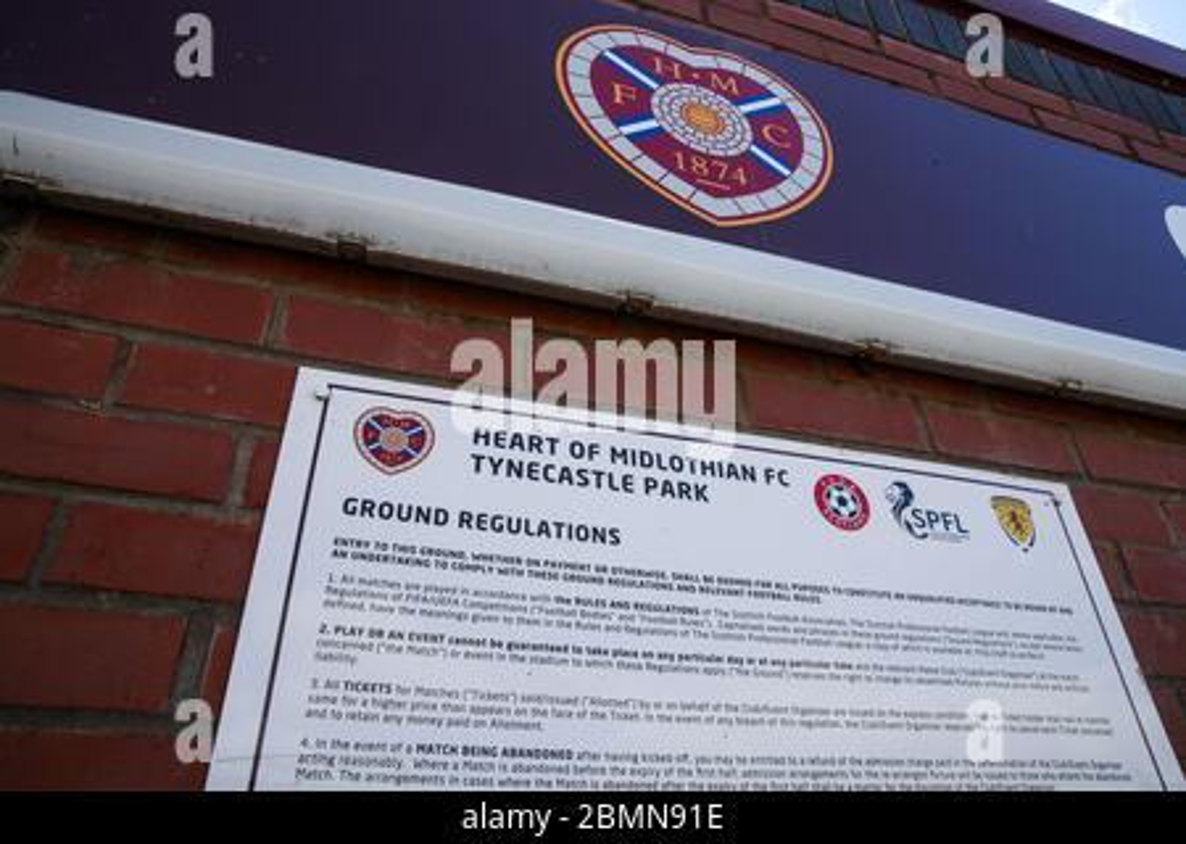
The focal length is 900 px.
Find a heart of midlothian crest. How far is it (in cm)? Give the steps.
Location: (697, 125)
Edge pixels: (557, 54), (823, 188)
Span in pixels = √((823 − 557)² + (188 − 54)²) = 298 px
Actual span ≈ 32.0 cm
Depth = focal length × actual span / span in pixels = 900 × 32.0 / 298 = 96.6 cm
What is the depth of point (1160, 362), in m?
0.97
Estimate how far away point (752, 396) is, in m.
0.84
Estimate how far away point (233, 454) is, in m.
0.66
